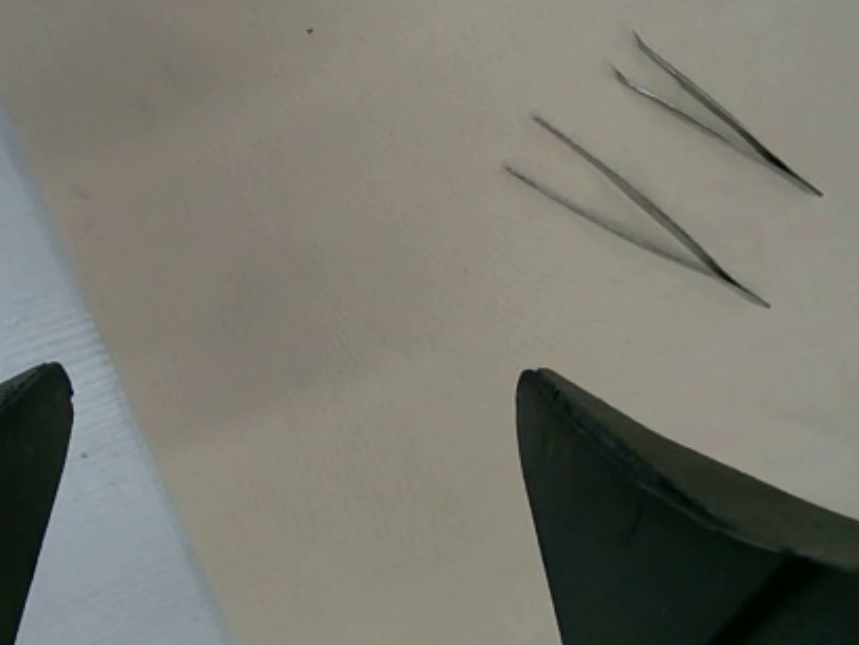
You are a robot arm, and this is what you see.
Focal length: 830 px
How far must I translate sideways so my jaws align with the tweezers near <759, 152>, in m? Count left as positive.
-0.174
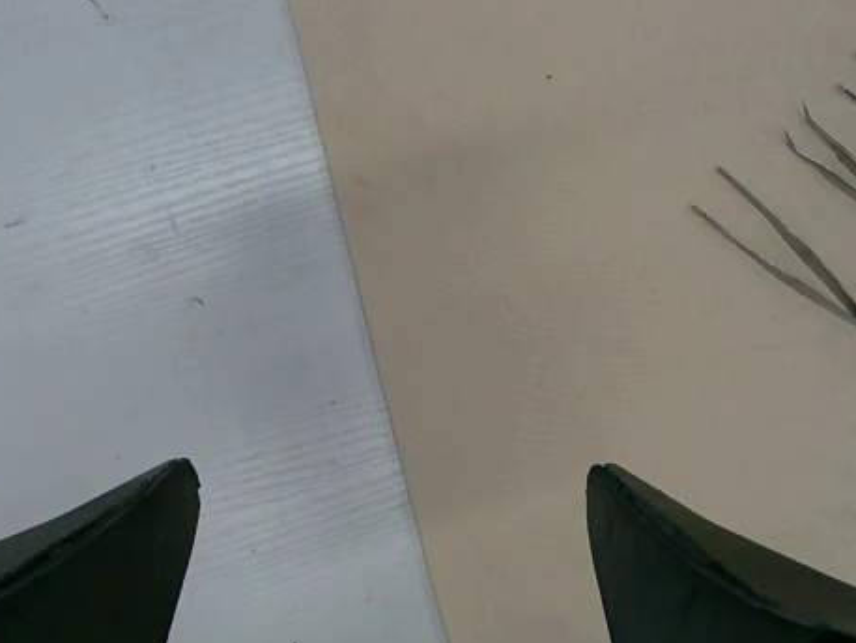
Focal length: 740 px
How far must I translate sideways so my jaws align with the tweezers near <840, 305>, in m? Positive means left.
-0.204
